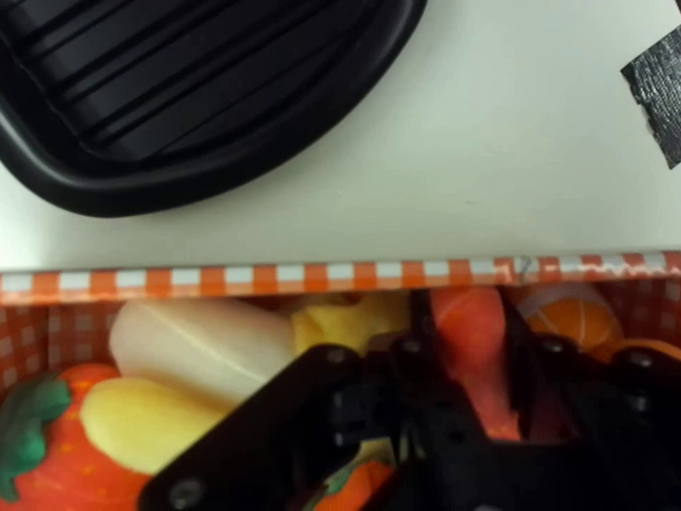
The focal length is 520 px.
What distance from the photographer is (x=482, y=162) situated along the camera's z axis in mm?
216

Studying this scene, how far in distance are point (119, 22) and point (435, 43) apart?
11.8cm

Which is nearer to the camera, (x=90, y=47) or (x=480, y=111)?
(x=90, y=47)

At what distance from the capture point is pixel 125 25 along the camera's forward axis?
0.616 ft

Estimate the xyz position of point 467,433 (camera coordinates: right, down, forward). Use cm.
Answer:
(2.2, 3.1, 8.9)

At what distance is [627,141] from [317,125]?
138mm

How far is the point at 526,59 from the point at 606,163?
5.7 centimetres

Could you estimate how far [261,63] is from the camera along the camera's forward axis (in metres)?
0.194

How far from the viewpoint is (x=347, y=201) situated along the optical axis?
0.213 m

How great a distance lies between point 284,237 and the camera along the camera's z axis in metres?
0.213

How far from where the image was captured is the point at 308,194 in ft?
0.692

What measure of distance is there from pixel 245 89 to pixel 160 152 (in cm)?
3.9

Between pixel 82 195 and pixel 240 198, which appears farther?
pixel 240 198

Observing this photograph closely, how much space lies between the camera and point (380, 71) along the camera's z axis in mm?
182

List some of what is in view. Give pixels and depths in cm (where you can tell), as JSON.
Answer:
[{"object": "strawberry", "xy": [79, 454], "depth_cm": 16.7}, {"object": "orange slice", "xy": [575, 319]}]

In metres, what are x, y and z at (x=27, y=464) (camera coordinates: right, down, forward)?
(-0.098, 0.066, 0.167)

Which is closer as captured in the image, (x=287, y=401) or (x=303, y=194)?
(x=287, y=401)

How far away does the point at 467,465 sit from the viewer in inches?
3.13
